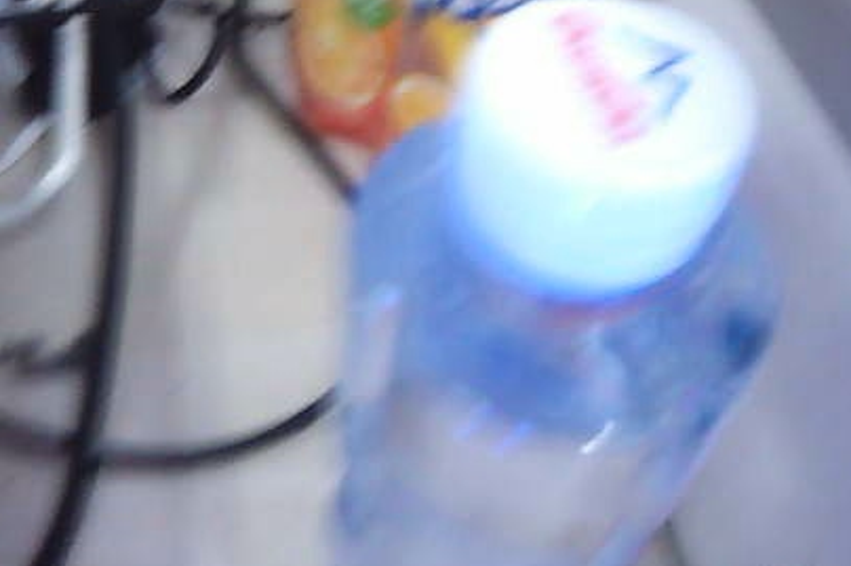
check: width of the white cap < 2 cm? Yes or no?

no

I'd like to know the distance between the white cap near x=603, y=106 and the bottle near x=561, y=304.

2.3 cm

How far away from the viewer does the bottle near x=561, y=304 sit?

11.0 cm

